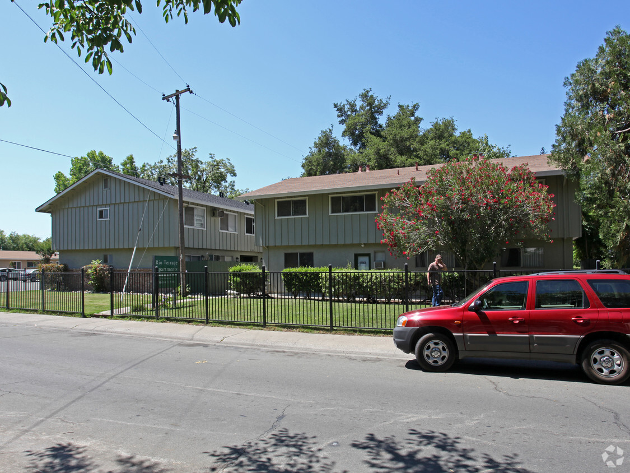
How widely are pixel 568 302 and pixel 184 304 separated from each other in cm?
1053

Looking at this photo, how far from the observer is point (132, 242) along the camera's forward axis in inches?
1009

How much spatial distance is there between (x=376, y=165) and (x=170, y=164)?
27356mm

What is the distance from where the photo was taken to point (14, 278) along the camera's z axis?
17.5 m

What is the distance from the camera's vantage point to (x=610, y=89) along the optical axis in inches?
706

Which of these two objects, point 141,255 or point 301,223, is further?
point 141,255

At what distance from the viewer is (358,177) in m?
22.5

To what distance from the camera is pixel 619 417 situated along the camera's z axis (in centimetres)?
527

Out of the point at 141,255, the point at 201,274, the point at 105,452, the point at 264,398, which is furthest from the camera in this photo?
the point at 141,255

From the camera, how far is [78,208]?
27.8m

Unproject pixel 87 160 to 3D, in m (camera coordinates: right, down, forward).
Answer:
(-28.99, -9.65, 57.12)

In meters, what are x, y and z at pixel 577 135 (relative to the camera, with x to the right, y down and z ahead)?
(10.40, -3.99, 17.83)

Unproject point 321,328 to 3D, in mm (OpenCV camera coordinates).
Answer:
(176, 2418, 11789)

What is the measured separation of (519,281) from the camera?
750 centimetres

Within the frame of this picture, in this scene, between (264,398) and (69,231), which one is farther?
(69,231)

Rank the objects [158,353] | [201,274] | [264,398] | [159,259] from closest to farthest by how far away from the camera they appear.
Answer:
1. [264,398]
2. [158,353]
3. [201,274]
4. [159,259]

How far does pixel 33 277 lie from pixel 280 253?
10488mm

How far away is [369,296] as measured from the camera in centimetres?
1191

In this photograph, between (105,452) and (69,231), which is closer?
(105,452)

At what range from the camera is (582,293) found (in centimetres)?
711

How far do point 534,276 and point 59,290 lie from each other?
1580 cm

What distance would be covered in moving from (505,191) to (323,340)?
7.83m

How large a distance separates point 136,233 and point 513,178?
19.8 metres
